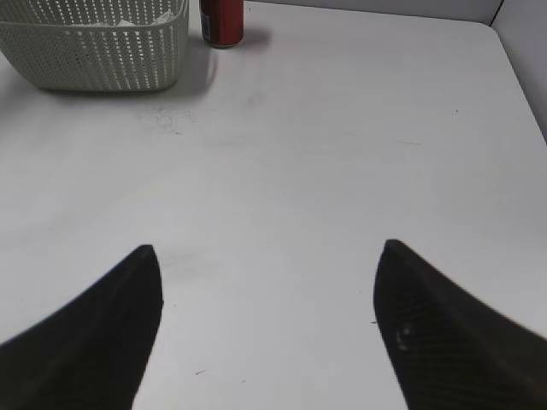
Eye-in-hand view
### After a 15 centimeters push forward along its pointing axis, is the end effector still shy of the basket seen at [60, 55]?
yep

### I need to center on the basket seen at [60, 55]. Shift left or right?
left

